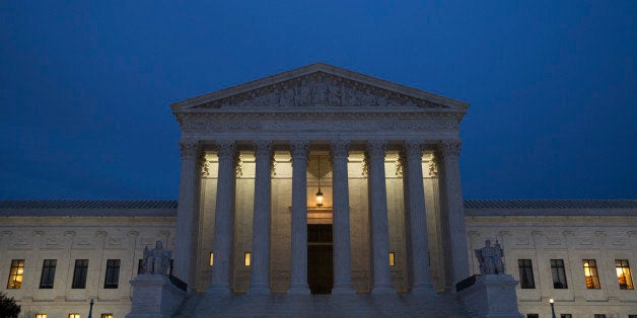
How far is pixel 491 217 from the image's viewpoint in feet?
141

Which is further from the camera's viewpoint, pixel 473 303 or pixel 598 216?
pixel 598 216

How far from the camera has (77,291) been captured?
41.3 m

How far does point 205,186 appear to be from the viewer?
41.6 meters

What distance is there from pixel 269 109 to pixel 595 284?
90.8 feet

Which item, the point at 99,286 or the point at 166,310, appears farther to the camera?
the point at 99,286

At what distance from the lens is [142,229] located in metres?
43.0

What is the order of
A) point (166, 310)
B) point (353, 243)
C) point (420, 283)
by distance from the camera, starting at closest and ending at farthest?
point (166, 310), point (420, 283), point (353, 243)

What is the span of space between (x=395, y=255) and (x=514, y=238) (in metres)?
9.62

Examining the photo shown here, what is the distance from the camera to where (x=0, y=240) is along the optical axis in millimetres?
42688

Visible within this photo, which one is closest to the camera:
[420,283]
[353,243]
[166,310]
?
[166,310]

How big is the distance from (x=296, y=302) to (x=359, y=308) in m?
3.75

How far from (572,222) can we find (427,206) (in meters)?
11.7

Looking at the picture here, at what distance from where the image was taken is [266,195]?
37.0 meters

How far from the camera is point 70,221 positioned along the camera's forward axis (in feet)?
141

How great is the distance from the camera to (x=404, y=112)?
38.1 metres

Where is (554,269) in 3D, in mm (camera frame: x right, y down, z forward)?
(17942, 8450, 42062)

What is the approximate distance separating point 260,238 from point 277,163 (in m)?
9.65

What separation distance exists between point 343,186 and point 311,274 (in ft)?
31.9

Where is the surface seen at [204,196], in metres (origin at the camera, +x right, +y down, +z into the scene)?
(-8.53, 2.84, 41.34)

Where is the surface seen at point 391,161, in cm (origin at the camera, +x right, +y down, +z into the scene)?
(574, 20, 4375)

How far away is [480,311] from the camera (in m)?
29.4

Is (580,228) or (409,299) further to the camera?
(580,228)
